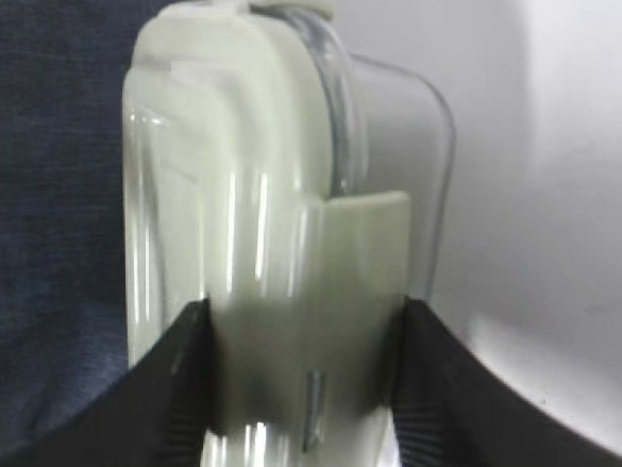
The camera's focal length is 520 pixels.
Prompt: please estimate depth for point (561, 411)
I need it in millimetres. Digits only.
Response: 119

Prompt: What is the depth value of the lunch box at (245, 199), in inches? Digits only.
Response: 3.7

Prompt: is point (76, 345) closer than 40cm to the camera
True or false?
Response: True.

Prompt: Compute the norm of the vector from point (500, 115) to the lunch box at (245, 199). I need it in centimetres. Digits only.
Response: 6.8

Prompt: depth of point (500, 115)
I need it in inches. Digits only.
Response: 4.9

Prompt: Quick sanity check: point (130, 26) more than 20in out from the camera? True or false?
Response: False.

